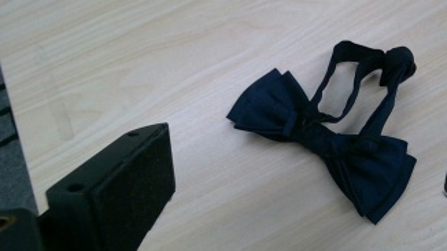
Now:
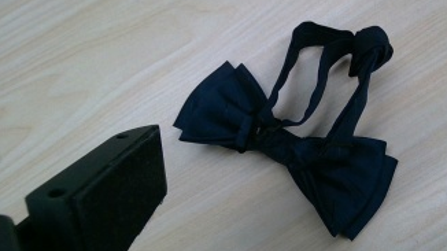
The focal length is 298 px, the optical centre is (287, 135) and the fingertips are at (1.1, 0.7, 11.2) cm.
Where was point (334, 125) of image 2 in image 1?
[366, 125]
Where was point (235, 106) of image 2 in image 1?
[281, 104]
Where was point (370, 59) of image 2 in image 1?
[399, 71]
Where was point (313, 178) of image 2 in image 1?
[346, 166]
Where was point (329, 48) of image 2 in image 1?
[363, 63]
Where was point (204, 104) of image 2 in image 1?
[256, 101]
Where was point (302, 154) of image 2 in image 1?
[337, 145]
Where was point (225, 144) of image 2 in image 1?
[273, 134]
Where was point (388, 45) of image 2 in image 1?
[413, 63]
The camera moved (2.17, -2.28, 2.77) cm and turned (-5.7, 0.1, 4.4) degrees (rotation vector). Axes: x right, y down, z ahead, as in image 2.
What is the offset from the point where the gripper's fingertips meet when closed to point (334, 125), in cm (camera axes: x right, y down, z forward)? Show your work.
In image 1: (366, 125)
Lens distortion: small
Corrected for the turn = (366, 125) rotated by (5.7, -0.1, -4.4) degrees = (364, 89)
Parallax in y = 89 - 125 = -36 px
Pixels from centre = 89 - 135 = -46 px
Depth = (focal length × move down - pixels from centre × move ahead) / parallax = (298 × (-2.28) - (-46) × 2.77) / (-36) = (-679.44 - (-127.42)) / (-36) = -552.02 / (-36) = 15.3 cm
Right of the camera = (x - centre x) × depth / focal length = (334 - 287) × 15.3 / 298 = 2.4 cm
Down from the camera = (y - centre y) × depth / focal length = (125 - 135) × 15.3 / 298 = -0.5 cm
Offset = (right, down, depth) - fingertips = (2.4, -0.5, 15.3) - (1.1, 0.7, 11.2) = (1.3, -1.2, 4.1) cm
Between the fingers? no
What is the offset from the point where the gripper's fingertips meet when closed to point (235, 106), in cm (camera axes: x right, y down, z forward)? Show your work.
In image 1: (281, 104)
Lens distortion: small
Corrected for the turn = (281, 104) rotated by (5.7, -0.1, -4.4) degrees = (277, 74)
Parallax in x = 277 - 235 = 42 px
Pixels from centre = 277 - 287 = -10 px
Depth = (focal length × move right - pixels from centre × move ahead) / parallax = (298 × 2.17 - (-10) × 2.77) / 42 = (646.66 - (-27.7)) / 42 = 674.36 / 42 = 16.1 cm
Right of the camera = (x - centre x) × depth / focal length = (235 - 287) × 16.1 / 298 = -2.8 cm
Down from the camera = (y - centre y) × depth / focal length = (106 - 135) × 16.1 / 298 = -1.6 cm
Offset = (right, down, depth) - fingertips = (-2.8, -1.6, 16.1) - (1.1, 0.7, 11.2) = (-3.9, -2.3, 4.9) cm
Between the fingers? no
